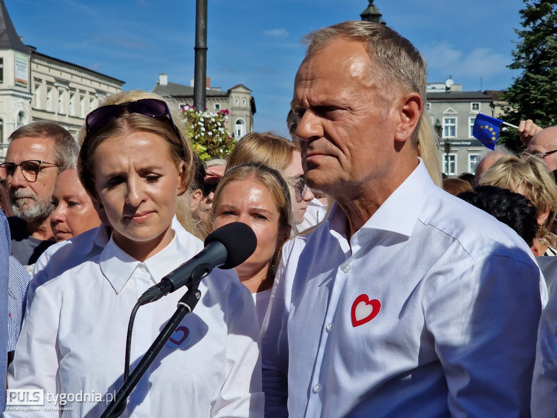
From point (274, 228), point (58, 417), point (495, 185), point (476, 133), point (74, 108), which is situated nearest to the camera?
point (58, 417)

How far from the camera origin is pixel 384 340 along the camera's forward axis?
181 centimetres

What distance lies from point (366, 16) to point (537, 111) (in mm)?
20271

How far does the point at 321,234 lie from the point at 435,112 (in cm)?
6500

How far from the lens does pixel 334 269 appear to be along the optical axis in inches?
84.9

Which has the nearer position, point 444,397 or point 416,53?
point 444,397

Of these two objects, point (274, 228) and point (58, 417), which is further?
point (274, 228)

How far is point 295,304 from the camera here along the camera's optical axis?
7.42ft

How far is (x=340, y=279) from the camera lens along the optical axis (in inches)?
80.1

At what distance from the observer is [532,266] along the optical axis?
1.76m

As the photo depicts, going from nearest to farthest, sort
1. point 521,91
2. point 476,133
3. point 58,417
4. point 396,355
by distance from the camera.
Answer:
1. point 396,355
2. point 58,417
3. point 476,133
4. point 521,91

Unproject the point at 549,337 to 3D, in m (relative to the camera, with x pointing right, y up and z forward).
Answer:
(0.62, -0.29, 1.39)

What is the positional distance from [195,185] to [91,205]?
2.33ft

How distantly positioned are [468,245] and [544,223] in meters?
2.49

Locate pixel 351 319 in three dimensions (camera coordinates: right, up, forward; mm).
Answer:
(228, -348, 1917)

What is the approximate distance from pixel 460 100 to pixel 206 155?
198ft

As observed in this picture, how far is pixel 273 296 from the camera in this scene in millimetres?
2574

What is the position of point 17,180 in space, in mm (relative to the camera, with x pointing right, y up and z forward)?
(-2039, 223, 4766)

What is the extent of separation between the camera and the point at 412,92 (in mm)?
2146

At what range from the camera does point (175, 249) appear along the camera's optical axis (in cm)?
246

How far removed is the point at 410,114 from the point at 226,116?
7.56 meters

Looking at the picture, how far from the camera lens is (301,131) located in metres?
2.11
